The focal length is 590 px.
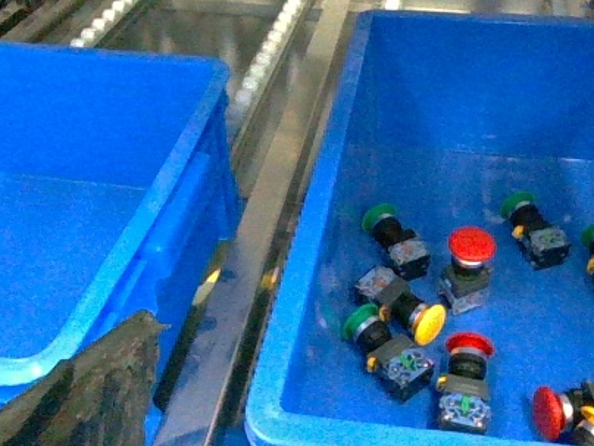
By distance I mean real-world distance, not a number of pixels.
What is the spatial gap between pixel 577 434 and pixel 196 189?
327 mm

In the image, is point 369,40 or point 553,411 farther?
point 369,40

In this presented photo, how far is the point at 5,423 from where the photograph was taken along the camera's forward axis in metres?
0.073

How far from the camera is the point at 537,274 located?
0.557m

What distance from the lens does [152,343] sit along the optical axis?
98 mm

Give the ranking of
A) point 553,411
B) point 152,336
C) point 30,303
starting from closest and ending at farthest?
point 152,336 < point 553,411 < point 30,303

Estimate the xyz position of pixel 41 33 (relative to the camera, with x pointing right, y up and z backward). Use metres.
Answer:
(-0.379, 0.283, -0.895)

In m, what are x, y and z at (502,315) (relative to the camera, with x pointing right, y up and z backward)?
(0.185, -0.084, -0.518)

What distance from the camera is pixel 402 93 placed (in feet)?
2.285

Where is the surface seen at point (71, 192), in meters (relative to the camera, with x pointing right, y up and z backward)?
(-0.245, 0.034, -0.659)

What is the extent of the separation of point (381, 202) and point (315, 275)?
11.55 inches

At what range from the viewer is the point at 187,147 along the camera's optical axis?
1.488ft

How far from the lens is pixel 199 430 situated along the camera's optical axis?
400mm

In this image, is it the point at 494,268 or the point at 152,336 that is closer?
the point at 152,336

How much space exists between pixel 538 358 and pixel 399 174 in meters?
0.281

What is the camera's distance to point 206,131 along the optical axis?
489mm

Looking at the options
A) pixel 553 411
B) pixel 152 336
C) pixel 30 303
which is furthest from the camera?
pixel 30 303

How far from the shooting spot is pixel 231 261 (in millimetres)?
526

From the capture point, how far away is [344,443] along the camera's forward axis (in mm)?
272

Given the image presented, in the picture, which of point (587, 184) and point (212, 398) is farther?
point (587, 184)

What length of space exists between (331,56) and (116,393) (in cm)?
78.4

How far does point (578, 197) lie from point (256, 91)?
410 mm
